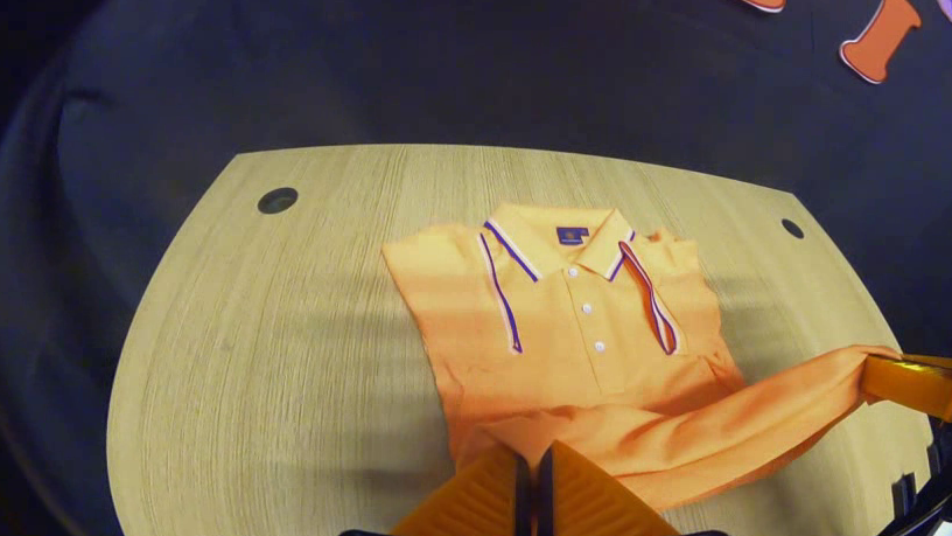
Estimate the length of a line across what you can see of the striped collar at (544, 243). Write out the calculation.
Actual size ≈ 13.9 cm
Opposite edges: (500, 241), (620, 247)
Apparent size = sqrt((620 - 500)^2 + (247 - 241)^2) = 120 px
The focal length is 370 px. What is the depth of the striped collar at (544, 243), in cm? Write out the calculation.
Depth = focal length * actual size / apparent size = 370 * 13.9 / 120 = 42.9 cm
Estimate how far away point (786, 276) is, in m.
0.501
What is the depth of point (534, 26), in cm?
35.2
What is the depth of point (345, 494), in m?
0.227
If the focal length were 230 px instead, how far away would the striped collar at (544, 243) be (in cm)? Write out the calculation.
Depth = focal length * actual size / apparent size = 230 * 13.9 / 120 = 26.6 cm
